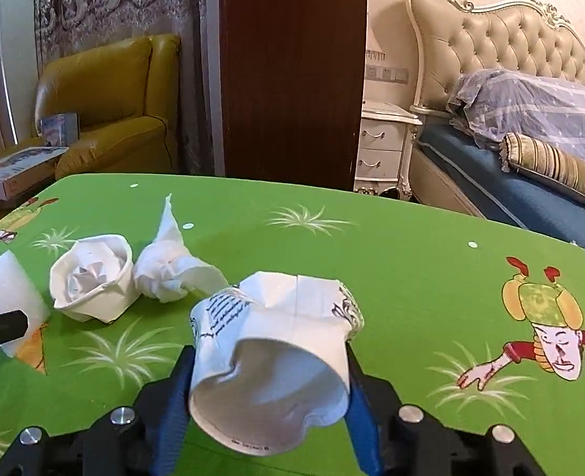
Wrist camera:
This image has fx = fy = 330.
From the camera, how far is the spot at pixel (159, 10)? Give it in millimetres.
Answer:
1266
From this vantage point, how far off is the spot at pixel (148, 138)? Give it in millimetres.
Answer:
1111
Along the viewing direction, how far away is the spot at pixel (14, 409)? Give it in millimetres.
Answer:
119
